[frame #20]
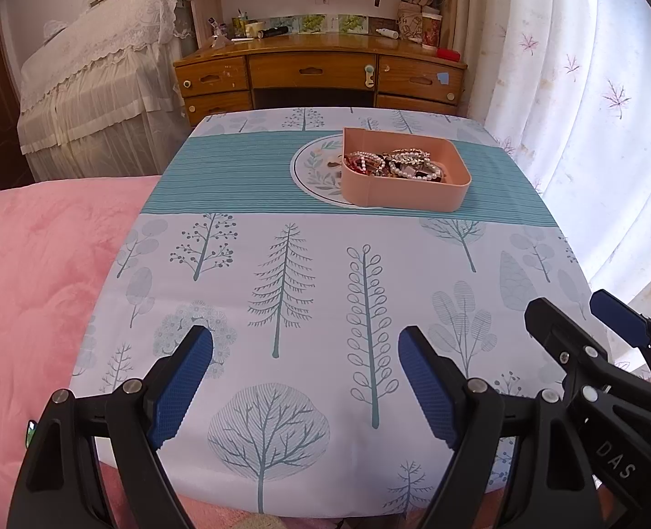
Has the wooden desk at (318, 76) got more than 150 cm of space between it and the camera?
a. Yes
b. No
b.
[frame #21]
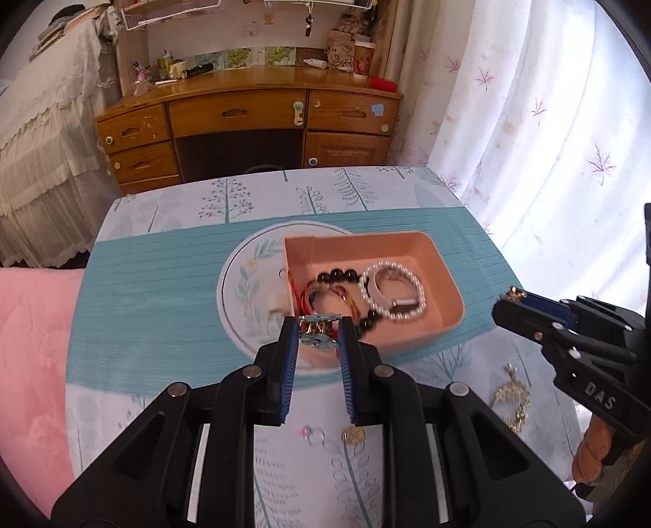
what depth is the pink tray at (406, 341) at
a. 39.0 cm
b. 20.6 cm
b.
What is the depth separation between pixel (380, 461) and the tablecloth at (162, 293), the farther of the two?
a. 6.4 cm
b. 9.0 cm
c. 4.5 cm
b.
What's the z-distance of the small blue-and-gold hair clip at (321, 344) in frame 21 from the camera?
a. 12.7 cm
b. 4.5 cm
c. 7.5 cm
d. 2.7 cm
a.
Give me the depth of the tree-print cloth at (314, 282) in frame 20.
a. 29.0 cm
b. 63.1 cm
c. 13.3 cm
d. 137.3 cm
a.
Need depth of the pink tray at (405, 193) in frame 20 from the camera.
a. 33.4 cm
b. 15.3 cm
a.
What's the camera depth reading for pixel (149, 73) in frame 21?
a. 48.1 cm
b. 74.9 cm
b.
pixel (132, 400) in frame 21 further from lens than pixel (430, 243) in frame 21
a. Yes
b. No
b.
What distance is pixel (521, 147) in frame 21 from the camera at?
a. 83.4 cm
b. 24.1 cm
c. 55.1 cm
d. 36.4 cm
d.
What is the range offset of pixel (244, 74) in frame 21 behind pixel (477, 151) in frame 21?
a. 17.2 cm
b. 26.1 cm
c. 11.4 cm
b.
